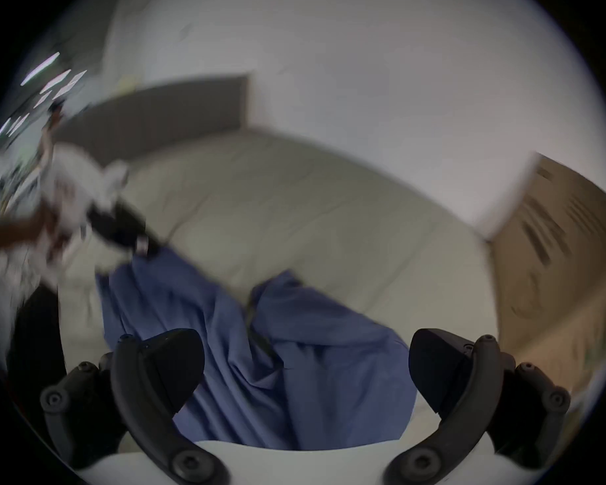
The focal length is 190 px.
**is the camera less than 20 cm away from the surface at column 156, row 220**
no

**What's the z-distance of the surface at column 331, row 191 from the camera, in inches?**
19.6 in

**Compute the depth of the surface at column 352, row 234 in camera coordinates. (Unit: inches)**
15.4 in

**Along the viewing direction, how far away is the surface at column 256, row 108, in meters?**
0.994 m

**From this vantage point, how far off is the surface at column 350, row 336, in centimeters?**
23.2 cm

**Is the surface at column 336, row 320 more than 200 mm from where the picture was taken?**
yes

